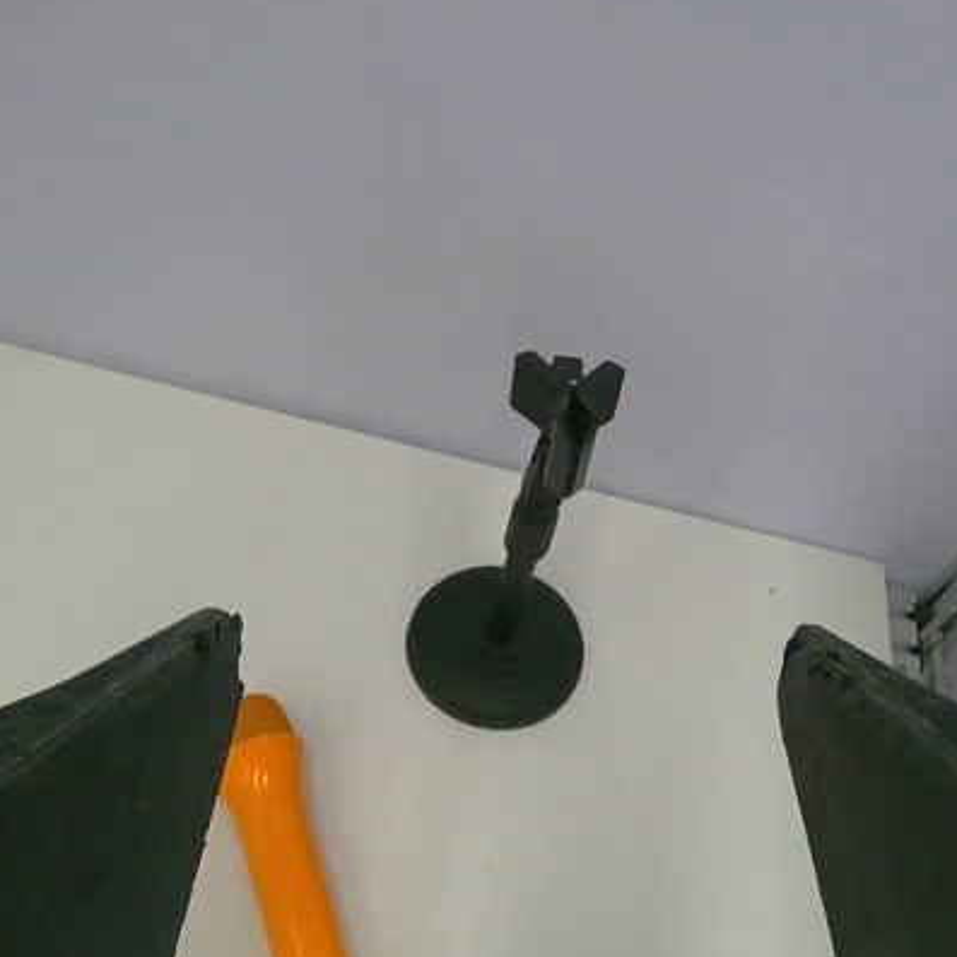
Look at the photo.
* **measured fingertip distance to the orange microphone:** 36.0 cm
